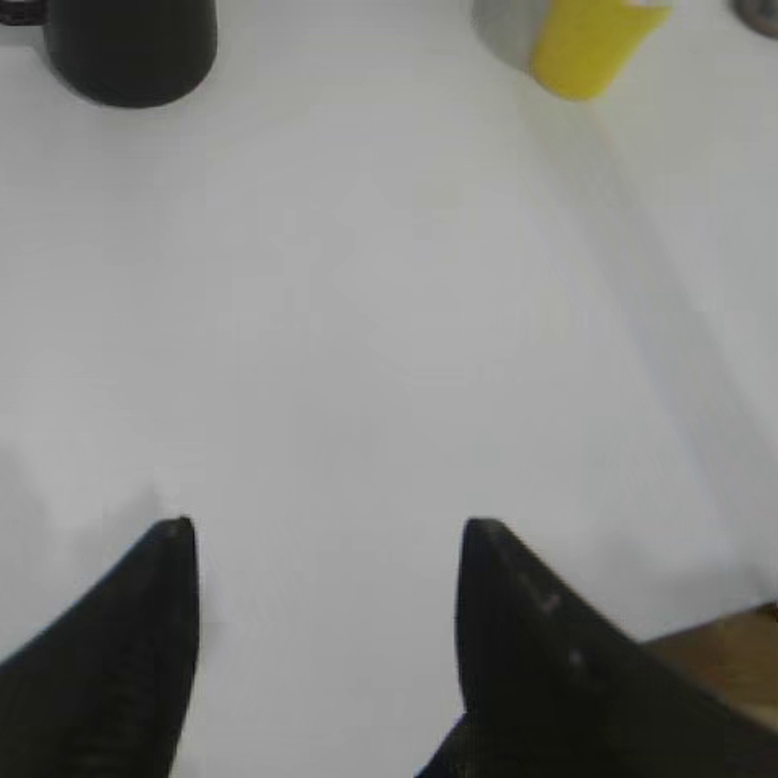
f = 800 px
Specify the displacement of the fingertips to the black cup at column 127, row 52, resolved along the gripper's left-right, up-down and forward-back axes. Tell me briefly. 0.093m left, 0.073m up and 0.318m forward in the hand's frame.
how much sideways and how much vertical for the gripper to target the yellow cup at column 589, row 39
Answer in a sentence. Adjust 0.138m right and 0.079m up.
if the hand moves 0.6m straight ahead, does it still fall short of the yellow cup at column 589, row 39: no
